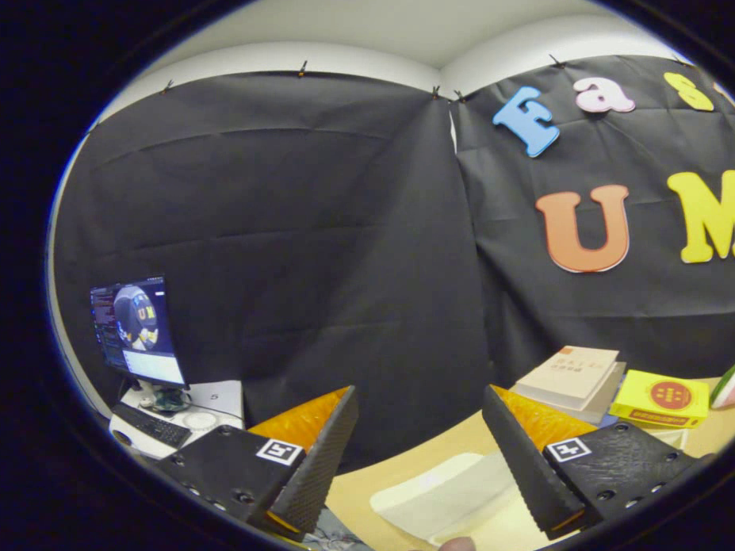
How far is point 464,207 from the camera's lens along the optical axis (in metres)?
0.957

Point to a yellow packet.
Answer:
(661, 399)

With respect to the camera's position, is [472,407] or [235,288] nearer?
[235,288]

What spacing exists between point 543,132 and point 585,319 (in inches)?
32.21

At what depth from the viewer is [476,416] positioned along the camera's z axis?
0.517 m

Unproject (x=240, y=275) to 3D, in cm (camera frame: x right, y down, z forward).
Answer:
(-41.8, 0.0, 75.7)

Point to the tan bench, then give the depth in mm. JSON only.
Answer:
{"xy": [420, 461], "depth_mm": 387}

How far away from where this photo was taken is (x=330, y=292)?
84.8cm

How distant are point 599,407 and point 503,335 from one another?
642mm

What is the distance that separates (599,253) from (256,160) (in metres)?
1.186

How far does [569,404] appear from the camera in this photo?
1.044 feet

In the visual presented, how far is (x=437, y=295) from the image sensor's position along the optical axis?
915mm

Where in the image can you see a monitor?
(138, 330)

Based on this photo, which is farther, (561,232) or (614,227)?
(561,232)

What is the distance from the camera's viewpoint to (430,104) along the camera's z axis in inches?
37.56

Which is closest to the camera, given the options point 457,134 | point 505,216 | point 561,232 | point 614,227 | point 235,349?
point 614,227

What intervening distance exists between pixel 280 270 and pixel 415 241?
48.6 cm

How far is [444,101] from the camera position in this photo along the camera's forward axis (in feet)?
3.212

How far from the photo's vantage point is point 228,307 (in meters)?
0.756

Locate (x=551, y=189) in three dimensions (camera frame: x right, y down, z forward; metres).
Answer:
(0.630, -0.361, 0.684)
